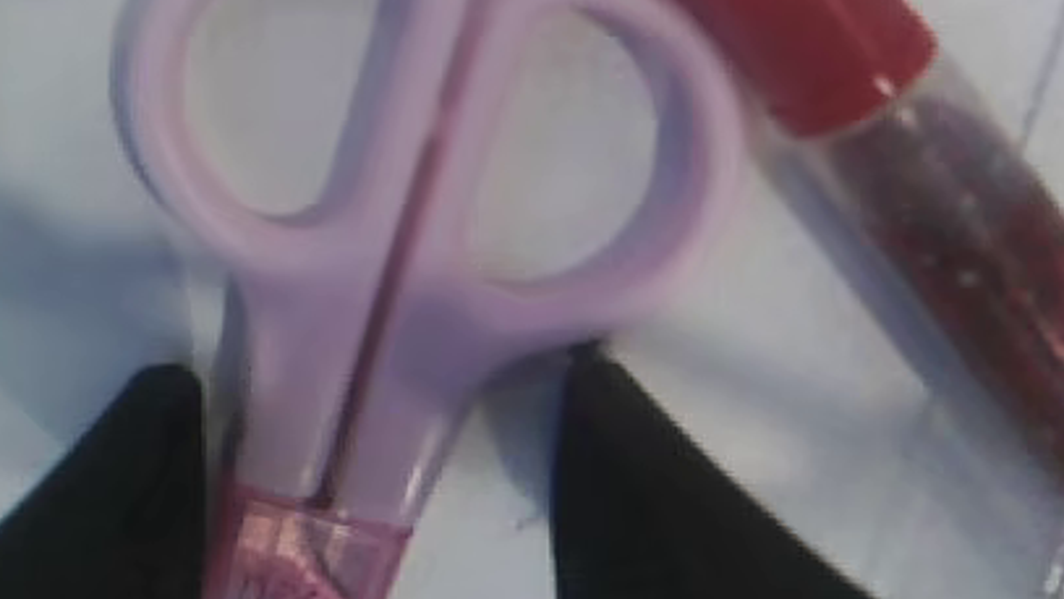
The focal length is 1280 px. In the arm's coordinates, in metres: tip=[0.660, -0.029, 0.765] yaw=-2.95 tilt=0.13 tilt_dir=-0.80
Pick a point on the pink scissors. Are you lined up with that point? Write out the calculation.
Pink scissors: at (377, 333)
Where the gripper would land: (384, 459)
Offset right in the picture ~ 0.000 m
Offset up in the picture ~ 0.014 m
Picture right, in the arm's axes = (cos(yaw), sin(yaw)) = (cos(-2.95), sin(-2.95)) = (-0.982, -0.190)
Picture up, in the arm's axes = (-sin(yaw), cos(yaw)) = (0.190, -0.982)
Move = offset right * picture right + offset up * picture up = 0.000 * (-0.982, -0.190) + 0.014 * (0.190, -0.982) = (0.003, -0.014) m
Goal = tip + move = (0.660, -0.029) + (0.003, -0.014) = (0.663, -0.043) m
Length of the move = sqrt(0.003**2 + (-0.014)**2) = 0.014 m
Lined up (within 0.02 m)? 0.014 < 0.02, so yes
